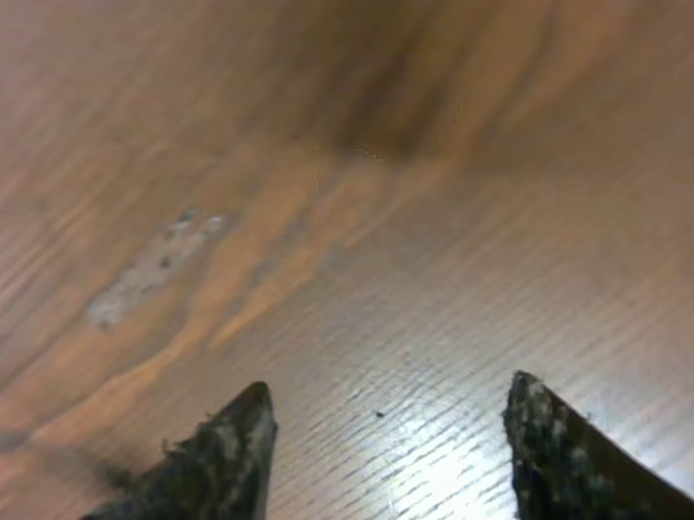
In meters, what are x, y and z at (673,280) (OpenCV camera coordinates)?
(0.122, 0.008, 0.166)

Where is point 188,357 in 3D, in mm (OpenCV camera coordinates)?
(-72, 45, 219)

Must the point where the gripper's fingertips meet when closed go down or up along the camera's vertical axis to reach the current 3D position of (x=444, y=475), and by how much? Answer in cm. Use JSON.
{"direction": "down", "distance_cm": 5.7}

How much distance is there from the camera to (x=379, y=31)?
0.594 feet

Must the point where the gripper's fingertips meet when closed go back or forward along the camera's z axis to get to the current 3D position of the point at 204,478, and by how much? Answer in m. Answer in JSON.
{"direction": "back", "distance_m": 0.019}

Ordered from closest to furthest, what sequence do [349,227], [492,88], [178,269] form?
[492,88] → [349,227] → [178,269]

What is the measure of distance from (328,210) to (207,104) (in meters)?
0.069

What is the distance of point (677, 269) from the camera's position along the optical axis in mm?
165

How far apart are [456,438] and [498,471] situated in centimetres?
2.2

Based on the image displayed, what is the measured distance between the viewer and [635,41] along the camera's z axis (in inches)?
6.29

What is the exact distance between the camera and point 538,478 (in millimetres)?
73

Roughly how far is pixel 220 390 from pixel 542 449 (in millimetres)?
173

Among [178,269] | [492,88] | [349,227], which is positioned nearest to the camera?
[492,88]

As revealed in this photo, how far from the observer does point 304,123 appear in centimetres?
19.3

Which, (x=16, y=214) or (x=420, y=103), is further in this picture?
(x=16, y=214)

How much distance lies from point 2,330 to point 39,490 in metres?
0.085

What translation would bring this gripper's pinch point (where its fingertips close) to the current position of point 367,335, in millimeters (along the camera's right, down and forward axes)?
(3, -3, 103)

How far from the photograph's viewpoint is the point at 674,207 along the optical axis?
0.535ft

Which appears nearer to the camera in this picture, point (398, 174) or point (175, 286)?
point (398, 174)

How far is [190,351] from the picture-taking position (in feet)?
0.717

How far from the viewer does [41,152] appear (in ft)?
0.738

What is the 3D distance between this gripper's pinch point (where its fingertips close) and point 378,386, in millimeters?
106

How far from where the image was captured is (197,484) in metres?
0.073

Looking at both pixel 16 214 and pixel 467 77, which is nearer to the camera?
pixel 467 77

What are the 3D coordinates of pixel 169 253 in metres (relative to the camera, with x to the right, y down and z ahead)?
(-0.079, -0.003, 0.215)

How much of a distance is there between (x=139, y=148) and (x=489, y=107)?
0.150 metres

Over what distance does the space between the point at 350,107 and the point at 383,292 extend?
0.076m
